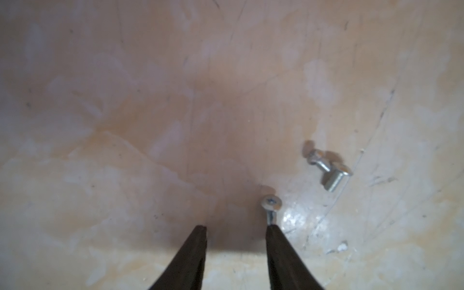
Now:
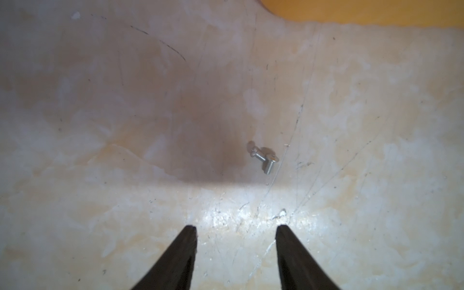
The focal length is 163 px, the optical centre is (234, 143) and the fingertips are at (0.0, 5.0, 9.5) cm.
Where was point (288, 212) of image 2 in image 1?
[351, 246]
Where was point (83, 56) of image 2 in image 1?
out of view
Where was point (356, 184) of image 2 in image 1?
[457, 214]
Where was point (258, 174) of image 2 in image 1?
[313, 190]
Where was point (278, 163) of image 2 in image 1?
[347, 176]
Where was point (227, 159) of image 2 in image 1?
[270, 164]
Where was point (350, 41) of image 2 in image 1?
out of view
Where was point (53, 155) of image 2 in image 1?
[20, 142]
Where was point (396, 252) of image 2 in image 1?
out of view
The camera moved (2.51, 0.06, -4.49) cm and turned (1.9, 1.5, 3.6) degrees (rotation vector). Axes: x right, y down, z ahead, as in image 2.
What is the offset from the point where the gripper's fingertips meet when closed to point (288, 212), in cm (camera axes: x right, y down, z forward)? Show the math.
Match in image 1: (351, 246)
Lens distortion: small
Corrected for the turn = (351, 246) rotated by (-1.9, -1.5, -3.6) degrees = (353, 244)
Parallax in x = 353 - 288 = 65 px
Pixels from centre = 353 - 234 = 119 px
Depth = (focal length × move right - pixels from centre × move ahead) / parallax = (163 × 2.51 - 119 × (-4.49)) / 65 = (409.13 - (-534.31)) / 65 = 943.44 / 65 = 14.5 cm
Right of the camera ≈ 4.8 cm
Down from the camera ≈ 5.8 cm
From the fingertips = (right, down, depth) - fingertips = (4.8, 5.8, 14.5) - (0.0, 5.0, 9.5) = (4.8, 0.8, 5.0) cm
Between the fingers? no
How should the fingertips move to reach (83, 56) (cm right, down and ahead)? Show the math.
Match in image 1: out of view, so can't triangulate
Depth ≈ 12.7 cm
Right of the camera ≈ -11.8 cm
Down from the camera ≈ -6.3 cm
From the fingertips = (right, down, depth) - fingertips = (-11.8, -6.3, 12.7) - (0.0, 5.0, 9.5) = (-11.8, -11.3, 3.2) cm
Between the fingers? no
